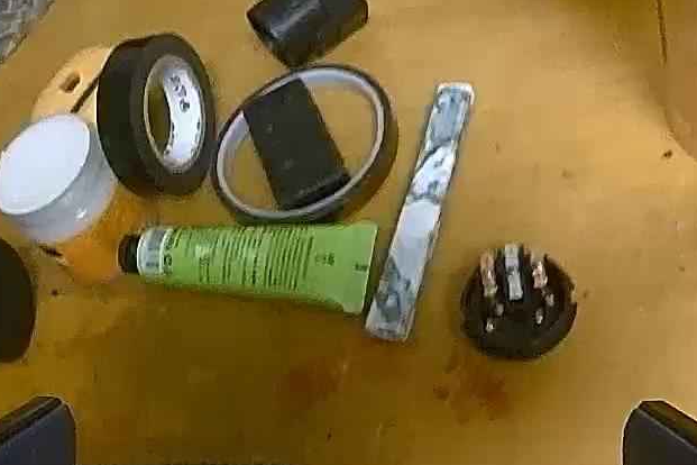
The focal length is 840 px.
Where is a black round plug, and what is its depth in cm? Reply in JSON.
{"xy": [520, 301], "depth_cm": 29.1}
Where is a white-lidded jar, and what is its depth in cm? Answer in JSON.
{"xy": [54, 181], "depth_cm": 33.2}
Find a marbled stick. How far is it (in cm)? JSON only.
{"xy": [419, 215], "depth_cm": 33.1}
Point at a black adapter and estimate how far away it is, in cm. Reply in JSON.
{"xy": [306, 9], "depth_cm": 38.1}
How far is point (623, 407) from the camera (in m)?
0.276
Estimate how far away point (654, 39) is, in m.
0.357
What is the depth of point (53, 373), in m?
0.347
